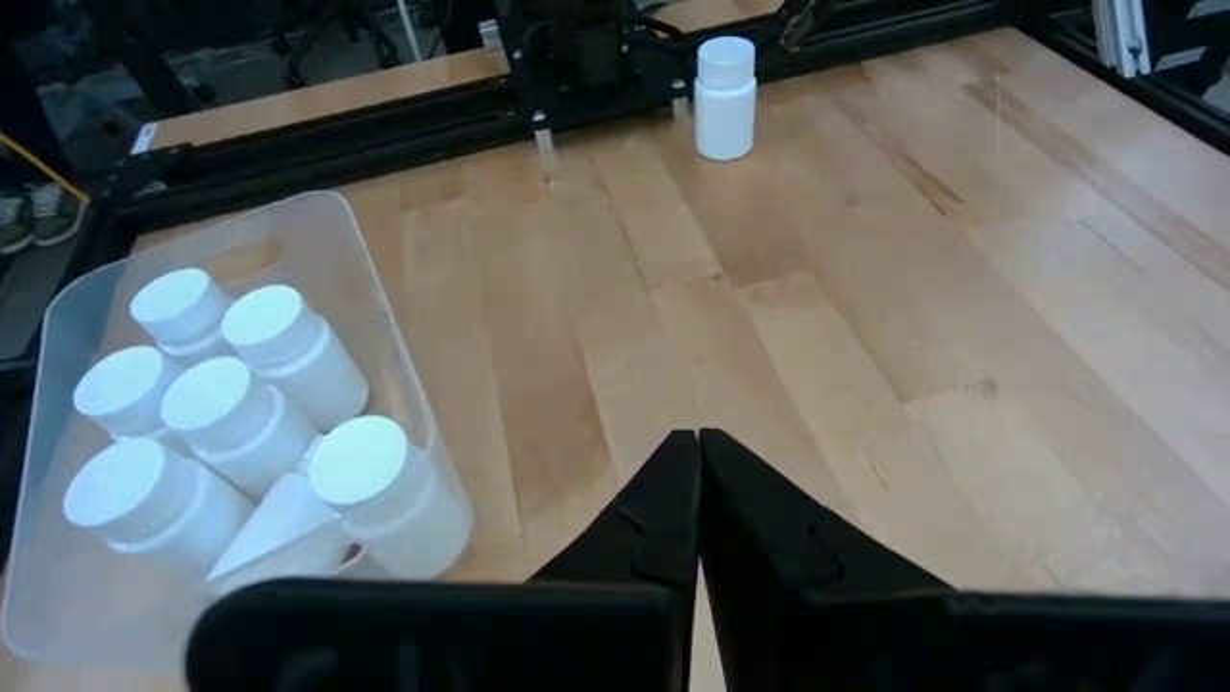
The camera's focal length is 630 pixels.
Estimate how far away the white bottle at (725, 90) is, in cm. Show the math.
Actual size ≈ 7.6 cm
Endpoints: (725, 37), (725, 160)
Size in pixels = 160 - 37 = 123 px
Depth = focal length * actual size / size in pixels = 630 * 7.6 / 123 = 38.9 cm
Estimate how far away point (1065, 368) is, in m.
0.299
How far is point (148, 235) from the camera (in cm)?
44.9
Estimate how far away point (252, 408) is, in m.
0.252
